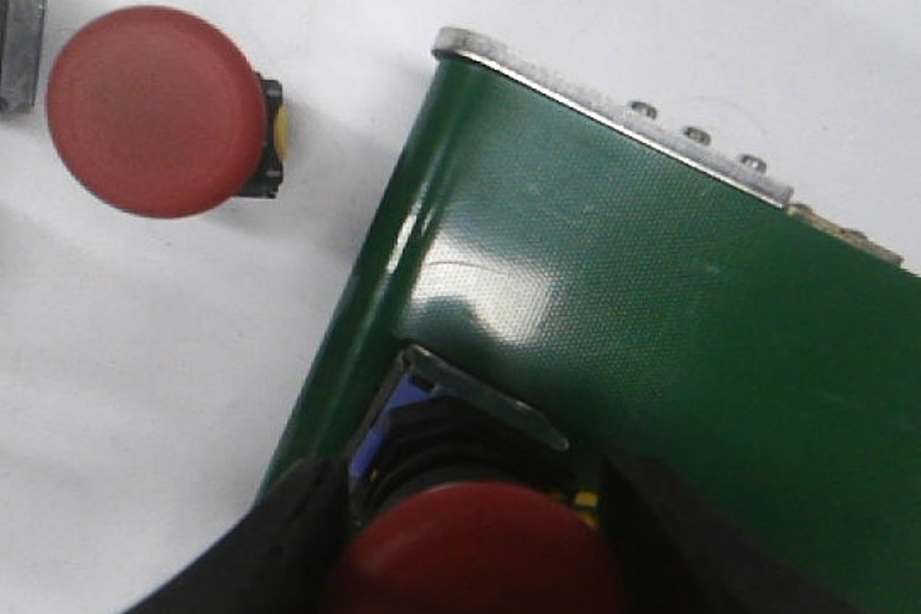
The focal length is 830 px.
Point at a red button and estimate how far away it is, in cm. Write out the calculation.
Pixel: (157, 99)
Opposite edges: (157, 7), (157, 216)
Span in the image = 216 − 7 = 209 px
Real span ≈ 3.8 cm
Depth = focal length × real span ÷ span in the image = 830 × 3.8 ÷ 209 = 15.1 cm
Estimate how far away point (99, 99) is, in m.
0.152
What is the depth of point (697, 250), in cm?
17.9
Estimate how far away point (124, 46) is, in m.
0.151
